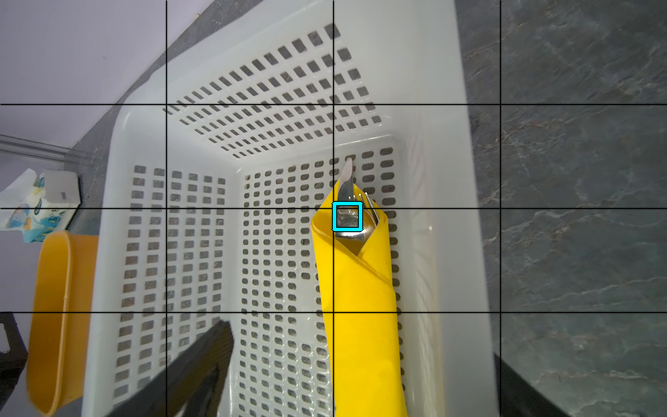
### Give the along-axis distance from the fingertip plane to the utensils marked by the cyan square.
3.6 in

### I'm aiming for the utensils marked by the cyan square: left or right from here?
Right

